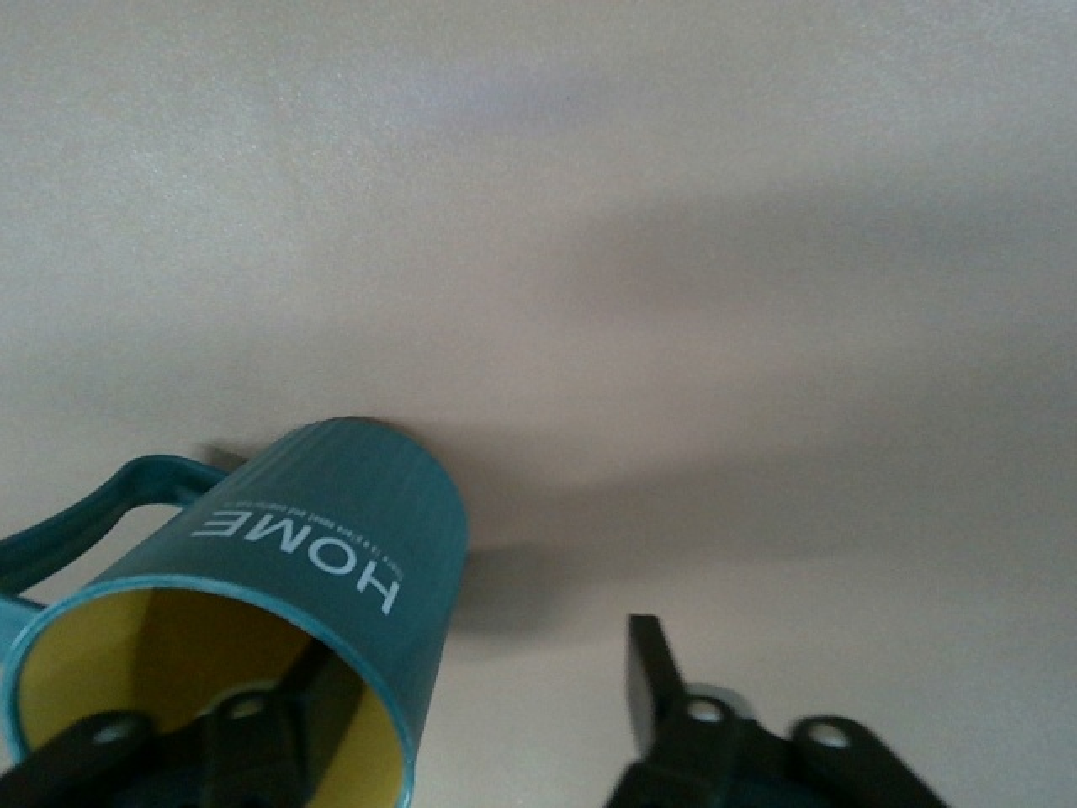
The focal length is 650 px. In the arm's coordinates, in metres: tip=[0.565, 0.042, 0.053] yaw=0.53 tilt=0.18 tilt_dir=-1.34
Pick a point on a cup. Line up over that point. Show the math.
Cup: at (322, 539)
Where the gripper would land: (518, 533)
Error right in the image ≈ -0.034 m
Error up in the image ≈ 0.039 m
Image right, in the arm's axes = (cos(yaw), sin(yaw)) = (cos(0.53), sin(0.53)) = (0.863, 0.506)
Image up, in the arm's axes = (-sin(yaw), cos(yaw)) = (-0.506, 0.863)
Move = error right × image right + error up × image up = -0.034 × (0.863, 0.506) + 0.039 × (-0.506, 0.863) = (-0.049, 0.016) m
Goal = tip + move = (0.565, 0.042) + (-0.049, 0.016) = (0.516, 0.058) m
Distance to move = √((-0.049)² + 0.016²) = 0.052 m
Lined up to begin with (within 0.02 m)? 0.052 ≥ 0.02, so no
